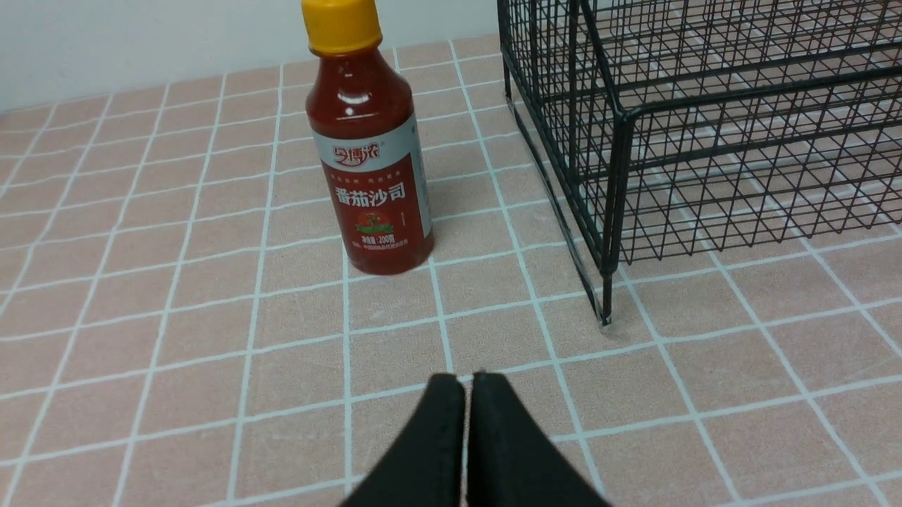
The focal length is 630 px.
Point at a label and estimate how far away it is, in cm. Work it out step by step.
Position in the image: (373, 186)
Endpoints: (331, 195), (424, 178)
Apparent size = sqrt((424 - 331)**2 + (195 - 178)**2) = 95 px
Physical size ~ 4.6 cm
Distance = focal length * physical size / apparent size = 630 * 4.6 / 95 = 30.5 cm
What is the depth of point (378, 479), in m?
0.079
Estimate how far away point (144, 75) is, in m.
0.529
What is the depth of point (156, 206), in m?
0.405
